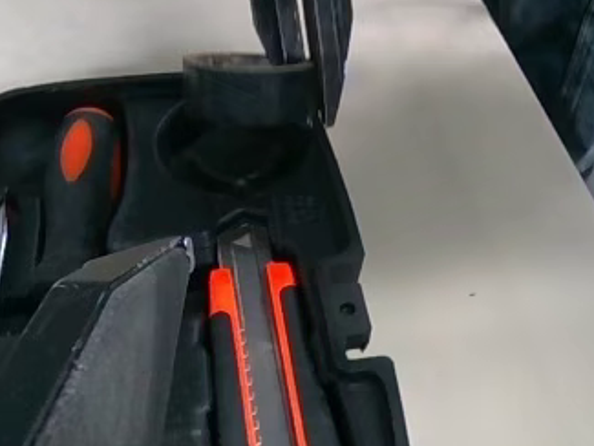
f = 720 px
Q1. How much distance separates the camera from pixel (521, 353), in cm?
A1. 24.1 cm

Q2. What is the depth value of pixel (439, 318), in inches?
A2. 9.9 in

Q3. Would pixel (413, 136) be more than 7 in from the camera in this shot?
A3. yes

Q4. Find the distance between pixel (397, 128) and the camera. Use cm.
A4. 31.3 cm

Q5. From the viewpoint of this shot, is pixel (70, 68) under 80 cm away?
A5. yes

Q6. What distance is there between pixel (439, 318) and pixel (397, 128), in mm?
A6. 98 mm

